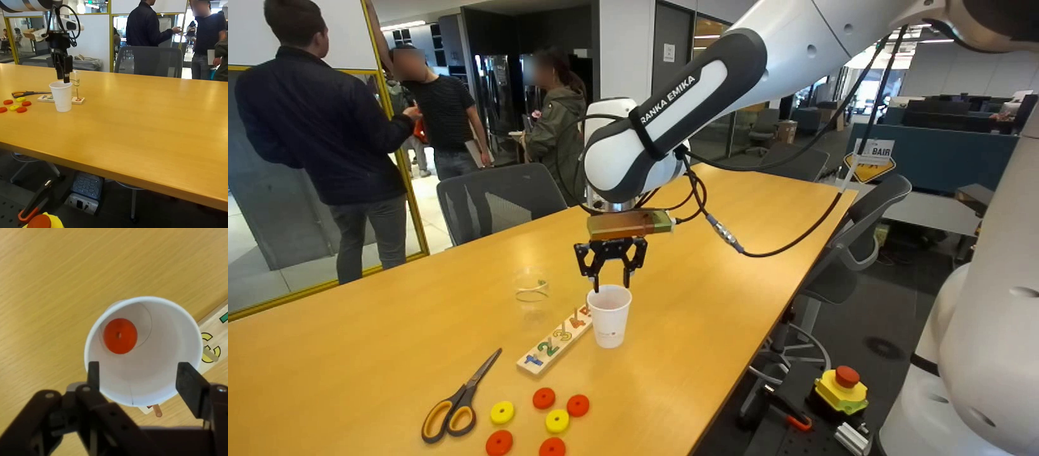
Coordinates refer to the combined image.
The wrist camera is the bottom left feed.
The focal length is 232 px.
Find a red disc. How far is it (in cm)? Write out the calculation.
Pixel: (125, 342)
Opposite edges: (120, 318), (120, 354)
Span in the image = 354 − 318 = 36 px
Real span ≈ 3.9 cm
Distance from the camera = focal length × real span / span in the image = 232 × 3.9 / 36 = 25.1 cm
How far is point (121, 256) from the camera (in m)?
0.256
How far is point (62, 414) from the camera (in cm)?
11.3
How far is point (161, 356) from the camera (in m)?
0.227
